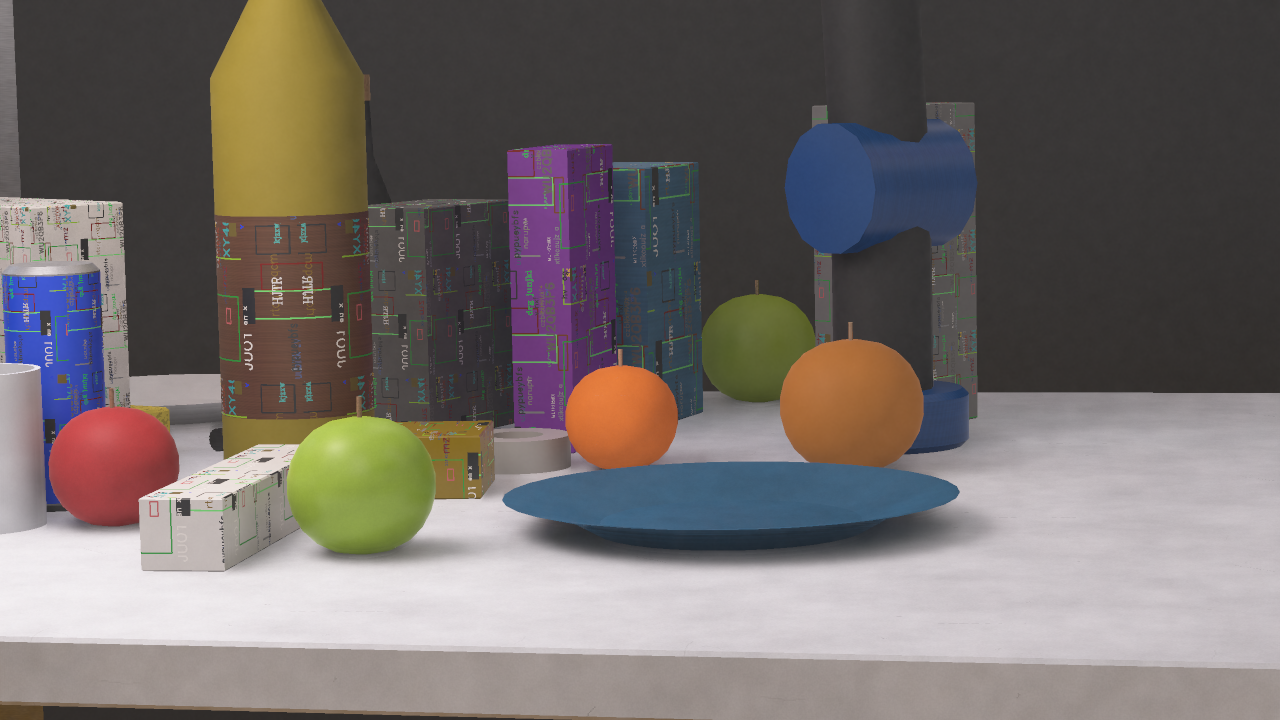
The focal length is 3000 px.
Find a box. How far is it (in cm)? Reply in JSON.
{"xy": [441, 310], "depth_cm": 189.8}
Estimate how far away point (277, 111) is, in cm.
167.8
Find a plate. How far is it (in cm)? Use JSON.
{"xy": [731, 502], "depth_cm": 159.1}
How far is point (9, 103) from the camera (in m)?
4.087
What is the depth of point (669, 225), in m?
1.953
